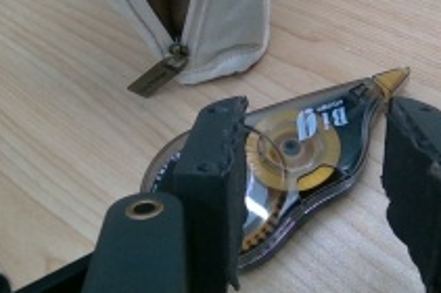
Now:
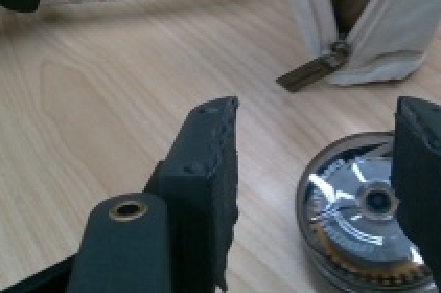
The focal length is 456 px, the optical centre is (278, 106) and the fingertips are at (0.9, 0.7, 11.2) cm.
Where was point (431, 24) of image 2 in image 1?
[255, 17]
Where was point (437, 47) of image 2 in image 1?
[278, 37]
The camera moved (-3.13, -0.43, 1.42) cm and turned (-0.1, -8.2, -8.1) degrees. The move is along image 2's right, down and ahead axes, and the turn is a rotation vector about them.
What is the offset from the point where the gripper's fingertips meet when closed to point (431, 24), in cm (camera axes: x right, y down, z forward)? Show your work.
In image 1: (255, 17)
Lens distortion: small
With the camera's turn undone = (255, 17) rotated by (0.1, 8.2, 8.1) degrees = (333, 18)
Disparity in x = 333 − 431 = -98 px
Pixels from centre = 333 − 278 = 55 px
Depth = (focal length × move right − pixels from centre × move ahead) ÷ disparity = (456 × (-3.13) − 55 × 1.42) ÷ (-98) = (-1427.28 − 78.1) ÷ (-98) = -1505.38 ÷ (-98) = 15.4 cm
Right of the camera = (x − centre x) × depth ÷ focal length = (431 − 278) × 15.4 ÷ 456 = 5.2 cm
Down from the camera = (y − centre y) × depth ÷ focal length = (24 − 106) × 15.4 ÷ 456 = -2.8 cm
Offset = (right, down, depth) − fingertips = (5.2, -2.8, 15.4) − (0.9, 0.7, 11.2) = (4.3, -3.5, 4.2) cm
Would the fingertips close on that exact spot? no
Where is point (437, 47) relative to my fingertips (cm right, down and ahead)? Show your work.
In image 1: (278, 37)
Lens distortion: small
With the camera's turn undone = (278, 37) rotated by (0.1, 8.2, 8.1) degrees = (353, 41)
Disparity in x = 353 − 437 = -84 px
Pixels from centre = 353 − 278 = 75 px
Depth = (focal length × move right − pixels from centre × move ahead) ÷ disparity = (456 × (-3.13) − 75 × 1.42) ÷ (-84) = (-1427.28 − 106.5) ÷ (-84) = -1533.78 ÷ (-84) = 18.3 cm
Right of the camera = (x − centre x) × depth ÷ focal length = (437 − 278) × 18.3 ÷ 456 = 6.4 cm
Down from the camera = (y − centre y) × depth ÷ focal length = (47 − 106) × 18.3 ÷ 456 = -2.4 cm
Offset = (right, down, depth) − fingertips = (6.4, -2.4, 18.3) − (0.9, 0.7, 11.2) = (5.5, -3.1, 7.1) cm
Would the fingertips close on that exact spot? no
